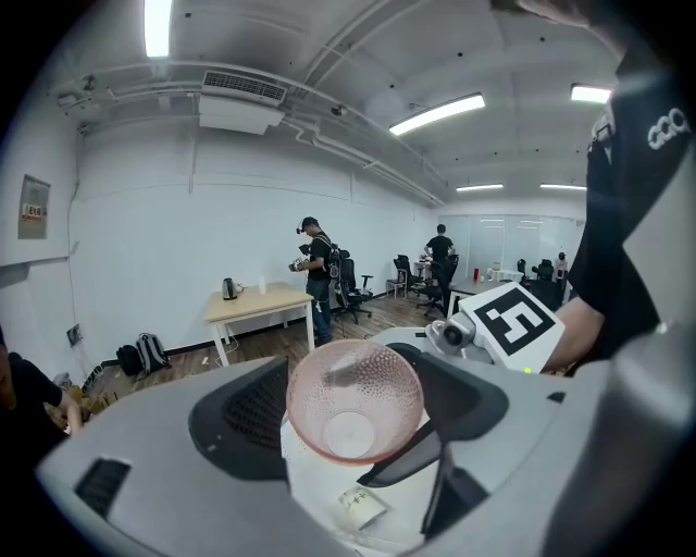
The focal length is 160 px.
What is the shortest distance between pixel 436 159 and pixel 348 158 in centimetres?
290.1

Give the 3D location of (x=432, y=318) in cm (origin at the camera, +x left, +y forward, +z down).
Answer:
(-148.1, 282.2, 76.0)

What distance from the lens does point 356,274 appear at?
11.052 ft

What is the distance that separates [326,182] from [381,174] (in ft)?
3.928

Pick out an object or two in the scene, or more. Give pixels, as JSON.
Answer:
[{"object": "cup", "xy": [353, 401]}]

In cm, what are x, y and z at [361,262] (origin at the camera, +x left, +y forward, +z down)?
(-19.8, 343.1, -30.6)

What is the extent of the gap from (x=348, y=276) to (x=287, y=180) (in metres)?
1.887

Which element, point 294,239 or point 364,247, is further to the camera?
point 364,247

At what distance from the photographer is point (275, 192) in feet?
6.936

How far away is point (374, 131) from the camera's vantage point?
2.518 m

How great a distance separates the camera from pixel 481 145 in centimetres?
248.5

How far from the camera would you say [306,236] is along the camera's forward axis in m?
2.540

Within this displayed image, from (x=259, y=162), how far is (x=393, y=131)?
1883mm

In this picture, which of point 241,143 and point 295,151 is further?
point 295,151

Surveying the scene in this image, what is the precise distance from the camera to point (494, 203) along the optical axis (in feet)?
12.276

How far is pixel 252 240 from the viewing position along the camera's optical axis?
2.022 metres

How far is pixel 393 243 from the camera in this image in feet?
13.415

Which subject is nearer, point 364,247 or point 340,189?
point 340,189
